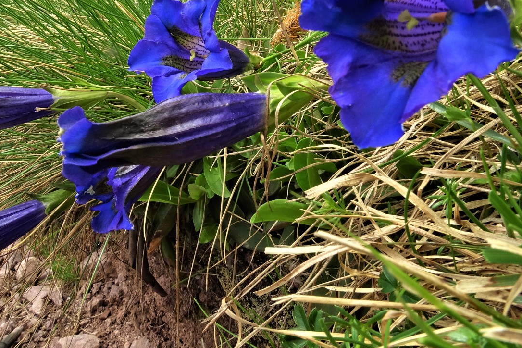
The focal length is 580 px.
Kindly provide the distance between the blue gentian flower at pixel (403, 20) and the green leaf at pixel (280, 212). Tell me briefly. Looks like 79 mm.
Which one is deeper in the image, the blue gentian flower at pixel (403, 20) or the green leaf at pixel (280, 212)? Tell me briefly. It's the green leaf.
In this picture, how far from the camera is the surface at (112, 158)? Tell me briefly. It's 131 mm away.
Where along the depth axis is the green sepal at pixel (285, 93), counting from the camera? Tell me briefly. That's 151 mm.
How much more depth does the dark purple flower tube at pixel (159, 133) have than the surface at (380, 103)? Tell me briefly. Around 30 mm, I think.
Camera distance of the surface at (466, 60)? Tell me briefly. The camera is 94 mm from the surface at (466, 60).
